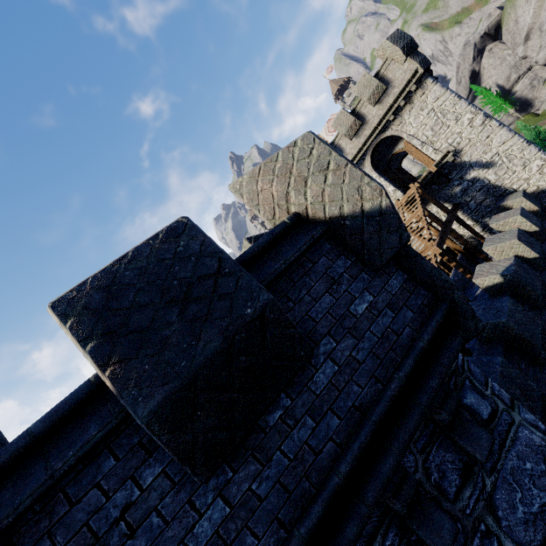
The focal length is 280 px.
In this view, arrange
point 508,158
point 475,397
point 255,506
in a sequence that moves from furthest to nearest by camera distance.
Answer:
1. point 508,158
2. point 475,397
3. point 255,506

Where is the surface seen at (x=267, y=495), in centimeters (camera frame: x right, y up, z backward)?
(-5, -182, -230)

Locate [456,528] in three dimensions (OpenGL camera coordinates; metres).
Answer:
(1.75, -2.43, -2.69)

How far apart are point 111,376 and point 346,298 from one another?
236 centimetres

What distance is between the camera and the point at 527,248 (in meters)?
12.3

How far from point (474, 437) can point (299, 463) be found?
6.93 feet

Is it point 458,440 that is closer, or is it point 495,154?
point 458,440

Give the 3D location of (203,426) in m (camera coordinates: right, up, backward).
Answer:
(-0.52, -1.14, -2.09)

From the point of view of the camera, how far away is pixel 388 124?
66.1ft

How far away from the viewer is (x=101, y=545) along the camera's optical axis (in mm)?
2005

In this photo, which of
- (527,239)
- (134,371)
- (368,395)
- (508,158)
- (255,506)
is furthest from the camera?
(508,158)

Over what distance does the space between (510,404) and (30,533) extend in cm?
498

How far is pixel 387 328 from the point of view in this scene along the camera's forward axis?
3121 millimetres

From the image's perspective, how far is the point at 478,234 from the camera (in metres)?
17.3

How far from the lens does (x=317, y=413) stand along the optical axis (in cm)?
263

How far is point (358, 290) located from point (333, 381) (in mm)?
1080

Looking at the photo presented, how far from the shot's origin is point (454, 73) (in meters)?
68.9

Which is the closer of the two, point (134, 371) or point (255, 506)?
point (134, 371)

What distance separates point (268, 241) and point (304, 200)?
751 mm

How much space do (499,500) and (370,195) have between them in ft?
11.8

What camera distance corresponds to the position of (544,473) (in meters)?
3.22

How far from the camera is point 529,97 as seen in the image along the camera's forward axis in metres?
61.6

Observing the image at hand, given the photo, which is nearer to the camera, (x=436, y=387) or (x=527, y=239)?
(x=436, y=387)
